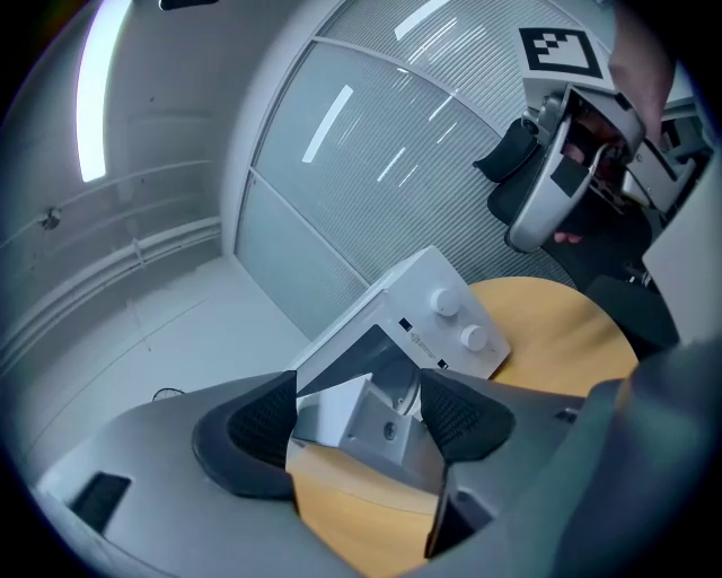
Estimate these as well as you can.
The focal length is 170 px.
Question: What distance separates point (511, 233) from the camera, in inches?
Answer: Approximately 5.2 in.

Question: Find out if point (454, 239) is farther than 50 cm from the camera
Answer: Yes.

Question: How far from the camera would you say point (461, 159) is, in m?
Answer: Point (461, 159) sits about 0.615 m away.

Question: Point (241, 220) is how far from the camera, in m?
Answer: That's 1.454 m.

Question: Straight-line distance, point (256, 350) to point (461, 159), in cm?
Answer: I'd say 215.4 cm.

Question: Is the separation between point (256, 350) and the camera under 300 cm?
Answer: Yes.

